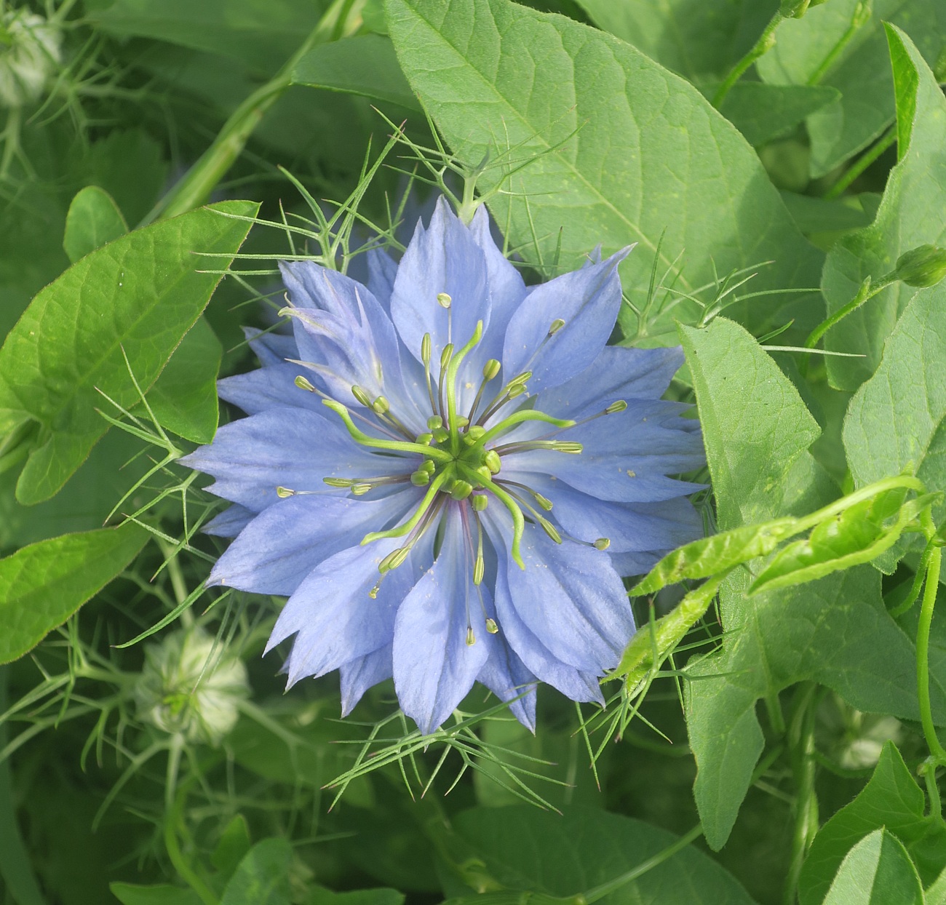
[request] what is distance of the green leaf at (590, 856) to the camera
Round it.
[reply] 14 centimeters
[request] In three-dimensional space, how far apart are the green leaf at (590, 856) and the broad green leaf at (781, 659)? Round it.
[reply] 3 centimeters
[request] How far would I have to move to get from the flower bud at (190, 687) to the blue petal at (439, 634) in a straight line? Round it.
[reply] 4 centimeters
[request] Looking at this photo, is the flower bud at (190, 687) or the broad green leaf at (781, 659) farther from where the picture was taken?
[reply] The flower bud
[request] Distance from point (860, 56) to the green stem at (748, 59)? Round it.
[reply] 2 centimeters
